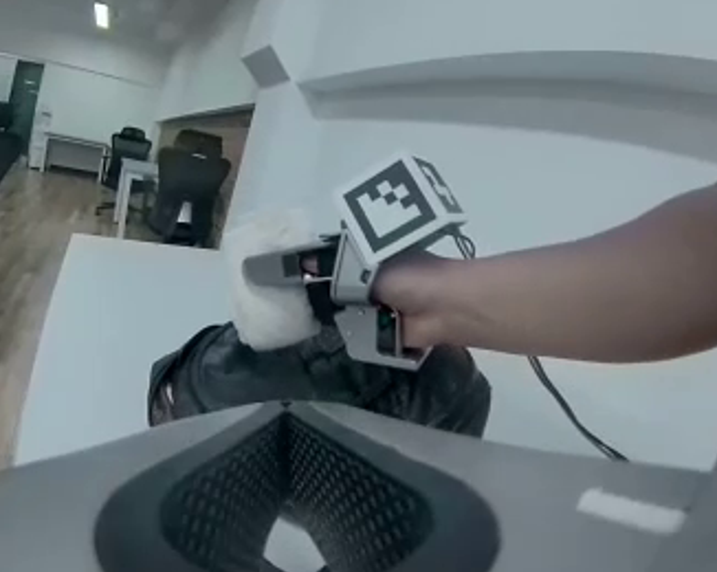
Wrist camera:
* **sensor-to-point at [194, 16] distance:** 3.57 meters
* **nearer item, the point at [366, 238] vs the point at [49, 29]:** the point at [366, 238]
* **the point at [25, 240] camera depth:** 1.79 meters
* **the point at [520, 117] depth from viewpoint:** 0.90 meters
* **farther target (the point at [339, 115], the point at [370, 399]):** the point at [339, 115]
* **spatial distance the point at [25, 240] to the point at [49, 29]:** 4.17 meters
* **the point at [520, 117] / the point at [339, 115] distance:** 0.87 meters
